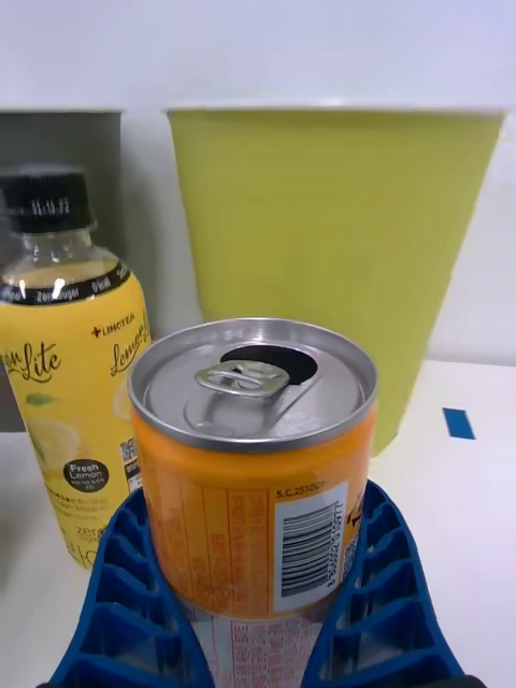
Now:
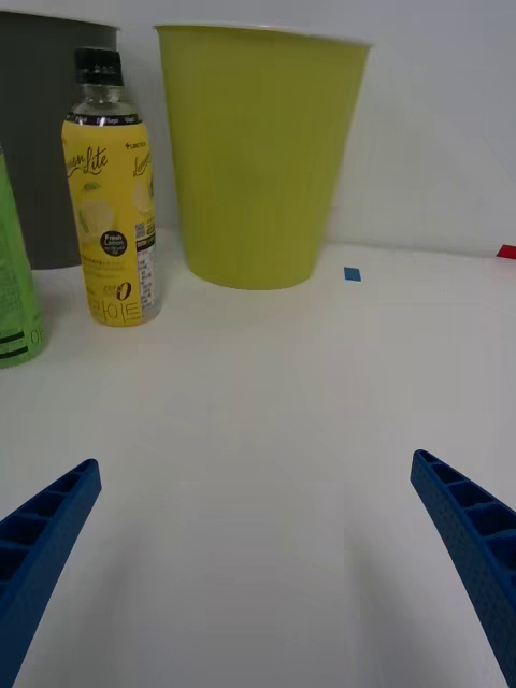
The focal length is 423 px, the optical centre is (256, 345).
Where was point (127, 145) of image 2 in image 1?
[96, 331]
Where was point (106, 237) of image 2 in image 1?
[73, 468]
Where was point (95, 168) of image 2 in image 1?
[40, 373]
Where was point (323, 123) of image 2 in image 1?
[432, 240]
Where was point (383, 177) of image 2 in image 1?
[491, 275]
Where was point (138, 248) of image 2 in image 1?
[128, 474]
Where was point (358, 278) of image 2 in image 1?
[468, 433]
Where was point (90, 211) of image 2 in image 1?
[42, 432]
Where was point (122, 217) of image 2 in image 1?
[96, 439]
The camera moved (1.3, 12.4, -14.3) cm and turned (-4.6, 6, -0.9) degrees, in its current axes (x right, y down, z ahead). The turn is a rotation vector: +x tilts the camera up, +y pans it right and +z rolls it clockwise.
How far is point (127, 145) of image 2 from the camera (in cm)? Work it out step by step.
Match in image 1: (96, 331)
Lens distortion: small
Corrected for the turn = (96, 331) rotated by (4.6, -6, 0.9) degrees = (42, 292)
Parallax in y = 292 - 145 = 147 px
Pixels from centre = 292 - 345 = -53 px
Depth = (focal length * move down - pixels from centre * move ahead) / parallax = (423 * 12.4 - (-53) * (-14.3)) / 147 = (5245.2 - 757.9) / 147 = 4487.3 / 147 = 30.5 cm
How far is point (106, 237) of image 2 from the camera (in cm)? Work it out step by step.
Match in image 1: (73, 468)
Lens distortion: small
Corrected for the turn = (73, 468) rotated by (4.6, -6, 0.9) degrees = (20, 434)
Parallax in y = 434 - 237 = 197 px
Pixels from centre = 434 - 345 = 89 px
Depth = (focal length * move down - pixels from centre * move ahead) / parallax = (423 * 12.4 - 89 * (-14.3)) / 197 = (5245.2 - (-1272.7)) / 197 = 6517.9 / 197 = 33.1 cm
